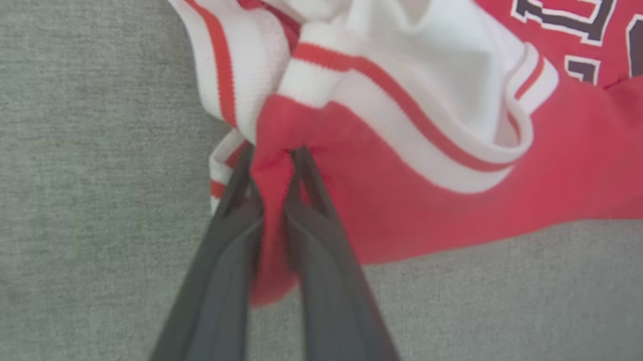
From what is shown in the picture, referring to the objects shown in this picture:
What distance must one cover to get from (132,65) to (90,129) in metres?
0.024

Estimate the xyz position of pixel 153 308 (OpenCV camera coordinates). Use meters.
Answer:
(-0.056, 0.042, 0.136)

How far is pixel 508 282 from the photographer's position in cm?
18.8

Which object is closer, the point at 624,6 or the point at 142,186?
the point at 142,186

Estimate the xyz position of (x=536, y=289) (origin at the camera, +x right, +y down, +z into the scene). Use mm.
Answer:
(96, 48, 195)

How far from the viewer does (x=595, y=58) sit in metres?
0.183

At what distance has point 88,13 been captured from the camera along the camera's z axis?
0.115 meters

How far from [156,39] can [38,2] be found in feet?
0.120

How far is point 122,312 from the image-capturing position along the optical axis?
0.434ft

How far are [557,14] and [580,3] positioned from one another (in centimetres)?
1.5

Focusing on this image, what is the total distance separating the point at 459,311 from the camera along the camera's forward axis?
181 mm

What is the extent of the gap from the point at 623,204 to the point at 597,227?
0.016m

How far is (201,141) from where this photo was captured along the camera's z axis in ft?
0.432

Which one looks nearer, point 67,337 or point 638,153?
point 67,337

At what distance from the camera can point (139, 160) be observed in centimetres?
12.6

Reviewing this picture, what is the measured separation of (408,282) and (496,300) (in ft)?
0.152

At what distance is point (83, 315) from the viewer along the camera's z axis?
12.8 centimetres

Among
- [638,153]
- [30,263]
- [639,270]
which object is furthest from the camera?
[639,270]

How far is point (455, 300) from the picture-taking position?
0.589ft

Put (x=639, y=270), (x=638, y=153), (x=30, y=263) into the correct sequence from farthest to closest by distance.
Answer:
(x=639, y=270), (x=638, y=153), (x=30, y=263)

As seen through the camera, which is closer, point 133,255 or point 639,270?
point 133,255

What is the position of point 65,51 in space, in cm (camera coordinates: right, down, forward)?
(-8.0, -4.0, 11.4)

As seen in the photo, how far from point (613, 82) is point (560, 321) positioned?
0.375 feet
